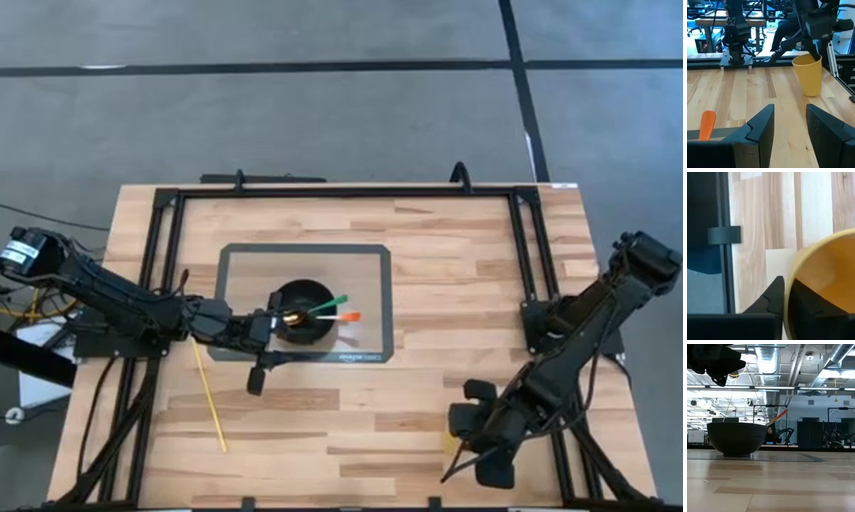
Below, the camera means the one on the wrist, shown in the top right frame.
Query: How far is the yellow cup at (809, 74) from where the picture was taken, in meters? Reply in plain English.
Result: Along the camera's viewing axis, the yellow cup at (809, 74) is 0.403 meters out.
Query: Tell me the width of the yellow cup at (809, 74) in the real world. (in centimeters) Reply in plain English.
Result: Edge to edge, the yellow cup at (809, 74) spans 6.6 centimeters.
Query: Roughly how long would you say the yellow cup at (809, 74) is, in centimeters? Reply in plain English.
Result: The true length of the yellow cup at (809, 74), not its pixel size, is 12.2 centimeters.
